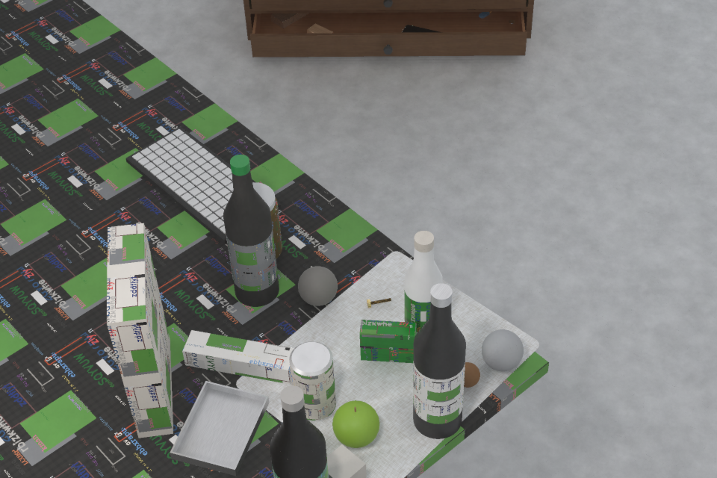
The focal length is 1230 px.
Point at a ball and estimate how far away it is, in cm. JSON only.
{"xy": [317, 285], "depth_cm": 203.3}
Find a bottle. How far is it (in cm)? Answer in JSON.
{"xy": [438, 370], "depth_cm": 176.3}
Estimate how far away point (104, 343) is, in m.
2.039
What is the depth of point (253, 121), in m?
3.575
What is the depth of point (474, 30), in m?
3.807
